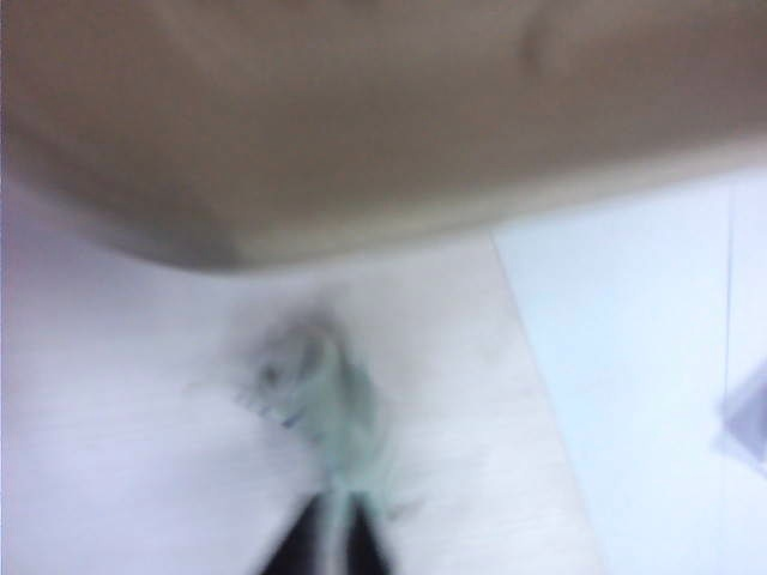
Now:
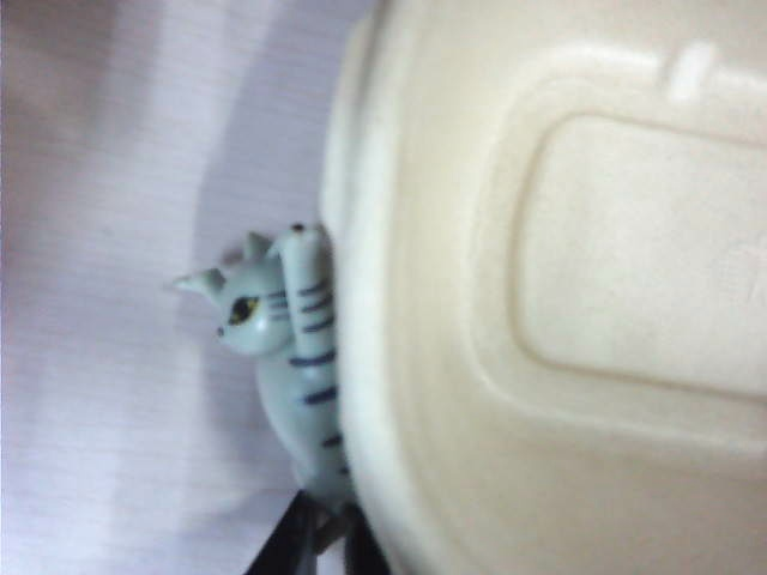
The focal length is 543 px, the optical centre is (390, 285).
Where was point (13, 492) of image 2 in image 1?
out of view
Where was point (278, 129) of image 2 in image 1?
out of view
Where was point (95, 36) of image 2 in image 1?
out of view
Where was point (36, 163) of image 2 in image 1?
out of view
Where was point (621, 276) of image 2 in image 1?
out of view
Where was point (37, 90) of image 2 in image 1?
out of view
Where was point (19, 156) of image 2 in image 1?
out of view
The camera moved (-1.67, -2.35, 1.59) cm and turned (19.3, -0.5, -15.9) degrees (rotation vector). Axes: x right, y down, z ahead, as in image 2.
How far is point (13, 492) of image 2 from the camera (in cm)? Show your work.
In image 1: out of view, so can't triangulate
Estimated depth ~ 9.9 cm
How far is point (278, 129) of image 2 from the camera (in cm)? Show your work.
In image 1: out of view, so can't triangulate
Estimated depth ~ 10.3 cm
